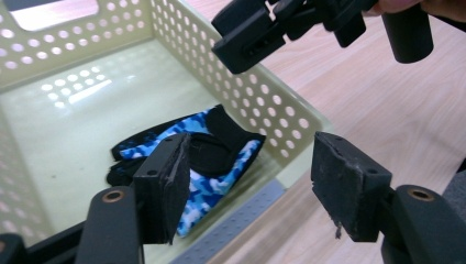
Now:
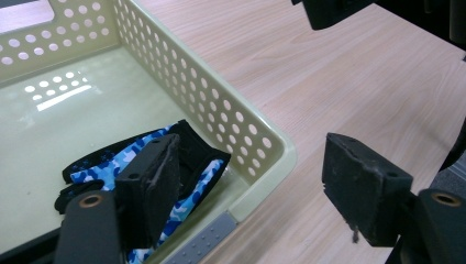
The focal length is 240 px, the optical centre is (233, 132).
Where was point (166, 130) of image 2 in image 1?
[205, 113]
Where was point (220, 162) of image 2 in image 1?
[257, 142]
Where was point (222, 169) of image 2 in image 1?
[258, 149]
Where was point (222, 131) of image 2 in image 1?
[257, 115]
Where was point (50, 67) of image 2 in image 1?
[91, 57]
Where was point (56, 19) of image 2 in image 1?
[100, 12]
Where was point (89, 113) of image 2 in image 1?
[129, 99]
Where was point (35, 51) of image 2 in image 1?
[80, 42]
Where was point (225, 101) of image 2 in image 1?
[263, 86]
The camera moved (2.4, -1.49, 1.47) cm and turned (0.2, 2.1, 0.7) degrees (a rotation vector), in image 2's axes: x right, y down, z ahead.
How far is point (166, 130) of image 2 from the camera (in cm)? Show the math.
Same point in image 1: (205, 113)
Lens distortion: small
Corrected for the turn = (205, 113) rotated by (-0.2, -2.1, -0.7) degrees = (196, 114)
Parallax in x = 196 - 166 = 30 px
Pixels from centre = 196 - 233 = -37 px
Depth = (focal length × move right - pixels from centre × move ahead) / parallax = (240 × 2.4 - (-37) × 1.47) / 30 = (576 - (-54.39)) / 30 = 630.39 / 30 = 21.0 cm
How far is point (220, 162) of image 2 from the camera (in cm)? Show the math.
Same point in image 1: (257, 142)
Lens distortion: small
Corrected for the turn = (257, 142) rotated by (-0.2, -2.1, -0.7) degrees = (248, 143)
Parallax in x = 248 - 220 = 28 px
Pixels from centre = 248 - 233 = 15 px
Depth = (focal length × move right - pixels from centre × move ahead) / parallax = (240 × 2.4 - 15 × 1.47) / 28 = (576 - 22.05) / 28 = 553.95 / 28 = 19.8 cm
